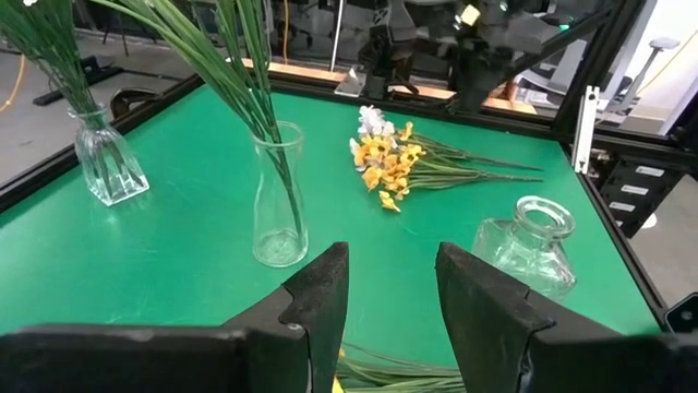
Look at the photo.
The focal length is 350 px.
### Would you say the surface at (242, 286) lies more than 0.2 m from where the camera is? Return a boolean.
true

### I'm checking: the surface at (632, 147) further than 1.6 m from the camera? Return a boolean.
false

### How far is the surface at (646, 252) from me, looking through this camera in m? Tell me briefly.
About 1.450 m.

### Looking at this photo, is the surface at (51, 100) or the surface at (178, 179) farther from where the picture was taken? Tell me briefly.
The surface at (51, 100) is further away.

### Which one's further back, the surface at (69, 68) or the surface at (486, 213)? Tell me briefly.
The surface at (486, 213) is further.

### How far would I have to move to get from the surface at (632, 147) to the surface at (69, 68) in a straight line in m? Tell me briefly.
Roughly 0.836 m.

